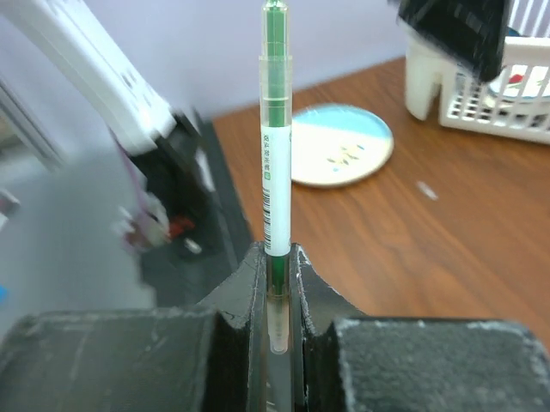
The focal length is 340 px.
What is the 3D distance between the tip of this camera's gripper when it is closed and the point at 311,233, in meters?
0.317

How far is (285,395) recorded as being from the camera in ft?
1.095

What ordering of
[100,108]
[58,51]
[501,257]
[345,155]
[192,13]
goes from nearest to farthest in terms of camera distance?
1. [58,51]
2. [100,108]
3. [501,257]
4. [345,155]
5. [192,13]

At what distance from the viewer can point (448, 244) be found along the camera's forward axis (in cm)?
41.7

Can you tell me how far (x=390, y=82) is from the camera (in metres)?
0.688

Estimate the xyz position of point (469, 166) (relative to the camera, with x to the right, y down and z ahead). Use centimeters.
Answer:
(27.9, -6.7, 49.8)

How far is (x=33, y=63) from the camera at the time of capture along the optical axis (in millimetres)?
570

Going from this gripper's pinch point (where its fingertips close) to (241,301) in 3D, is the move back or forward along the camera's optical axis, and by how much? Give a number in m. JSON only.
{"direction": "back", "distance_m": 0.063}

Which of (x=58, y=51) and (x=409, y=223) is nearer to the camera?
(x=58, y=51)

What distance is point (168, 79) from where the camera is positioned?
0.656 meters

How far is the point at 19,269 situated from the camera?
0.494 metres

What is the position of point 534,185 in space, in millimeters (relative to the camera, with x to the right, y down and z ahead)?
(345, -35, 455)

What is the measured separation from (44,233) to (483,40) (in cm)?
62.7

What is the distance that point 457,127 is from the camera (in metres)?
0.538

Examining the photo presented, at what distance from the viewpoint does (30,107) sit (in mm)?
613

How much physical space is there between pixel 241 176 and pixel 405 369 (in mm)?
548

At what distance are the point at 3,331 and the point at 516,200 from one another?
687mm

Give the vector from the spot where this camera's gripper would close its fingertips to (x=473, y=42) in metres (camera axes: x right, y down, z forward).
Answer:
(0.131, -0.132, 0.076)

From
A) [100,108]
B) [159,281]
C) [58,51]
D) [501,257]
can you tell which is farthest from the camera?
[159,281]

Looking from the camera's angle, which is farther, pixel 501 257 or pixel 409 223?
pixel 409 223

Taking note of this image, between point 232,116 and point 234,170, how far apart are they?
0.176 m

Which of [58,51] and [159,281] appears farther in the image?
[159,281]

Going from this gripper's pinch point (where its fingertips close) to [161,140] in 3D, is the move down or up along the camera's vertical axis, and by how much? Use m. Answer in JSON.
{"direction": "up", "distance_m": 0.099}

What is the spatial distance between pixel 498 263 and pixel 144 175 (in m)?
0.435

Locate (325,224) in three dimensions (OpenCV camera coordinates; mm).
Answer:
(60, 18, 470)

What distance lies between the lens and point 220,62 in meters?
0.662

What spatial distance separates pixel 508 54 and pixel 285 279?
1.503 ft
